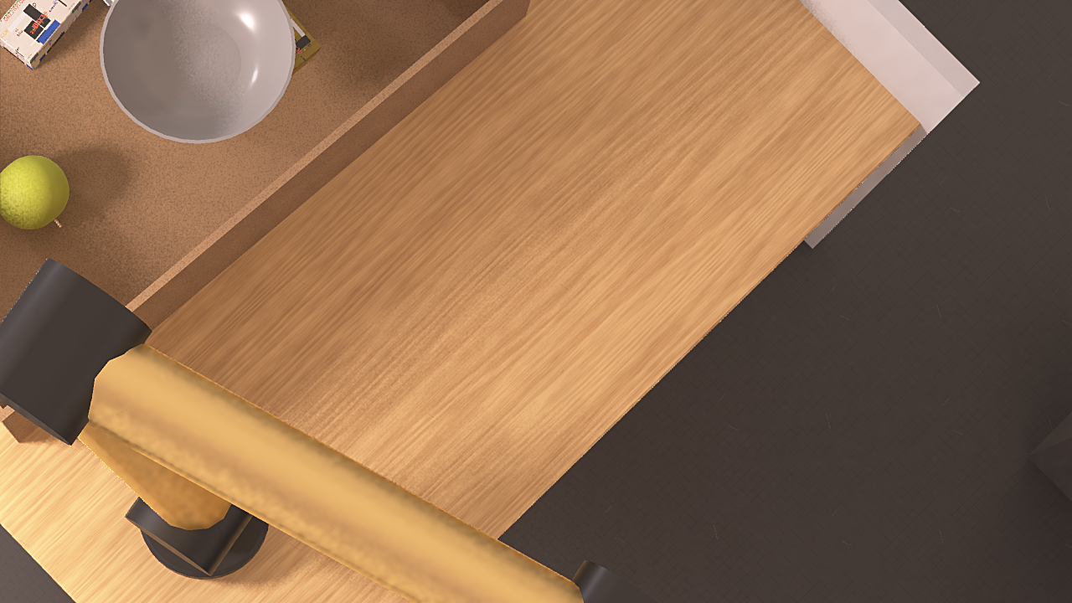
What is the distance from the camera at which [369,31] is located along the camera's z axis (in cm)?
282.2

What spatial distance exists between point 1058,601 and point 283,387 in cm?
108.4

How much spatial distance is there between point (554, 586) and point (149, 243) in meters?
0.75

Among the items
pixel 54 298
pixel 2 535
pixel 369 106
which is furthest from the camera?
pixel 2 535

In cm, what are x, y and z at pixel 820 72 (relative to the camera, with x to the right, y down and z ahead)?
(26.2, -21.1, 285.4)

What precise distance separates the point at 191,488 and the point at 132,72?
0.42 meters

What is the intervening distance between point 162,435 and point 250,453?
6.1 centimetres

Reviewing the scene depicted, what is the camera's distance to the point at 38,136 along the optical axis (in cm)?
278.3

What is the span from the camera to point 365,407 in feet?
9.10

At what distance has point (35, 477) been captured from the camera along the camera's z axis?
2740 millimetres

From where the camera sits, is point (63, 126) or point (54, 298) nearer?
point (54, 298)

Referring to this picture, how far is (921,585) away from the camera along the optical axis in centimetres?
343.6

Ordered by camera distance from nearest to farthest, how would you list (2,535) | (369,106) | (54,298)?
(54,298) < (369,106) < (2,535)

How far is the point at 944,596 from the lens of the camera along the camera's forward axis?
3.44 meters

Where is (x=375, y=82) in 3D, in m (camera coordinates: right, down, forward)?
(-0.146, -0.199, 2.815)

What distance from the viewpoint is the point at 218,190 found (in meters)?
2.79

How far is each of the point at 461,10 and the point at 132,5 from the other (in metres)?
0.32

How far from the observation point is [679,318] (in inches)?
110.56

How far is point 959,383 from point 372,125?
1.01 meters

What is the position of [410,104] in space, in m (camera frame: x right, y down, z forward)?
(-0.112, -0.177, 2.773)

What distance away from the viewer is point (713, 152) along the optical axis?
2834 millimetres
